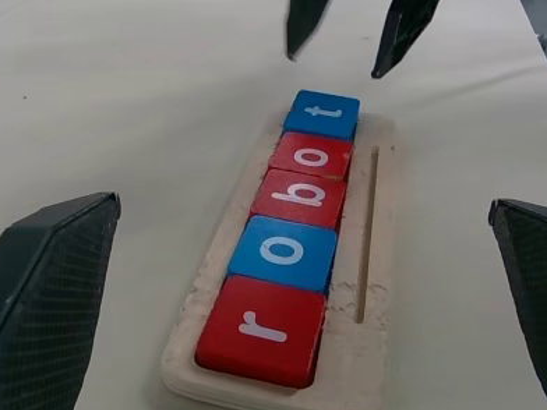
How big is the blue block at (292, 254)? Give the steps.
Real size ≈ 3.4 cm
Edge pixels: (239, 243), (331, 262)
Size in the image = √((331 − 239)² + (262 − 243)²) = 94 px
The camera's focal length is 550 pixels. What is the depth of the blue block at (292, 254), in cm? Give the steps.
Depth = focal length × real size ÷ size in the image = 550 × 3.4 ÷ 94 = 19.9 cm
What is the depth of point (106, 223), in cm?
9.8
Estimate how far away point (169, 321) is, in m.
0.190
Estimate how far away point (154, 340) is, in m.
0.183
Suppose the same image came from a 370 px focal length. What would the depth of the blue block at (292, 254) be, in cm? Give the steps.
Depth = focal length × real size ÷ size in the image = 370 × 3.4 ÷ 94 = 13.4 cm
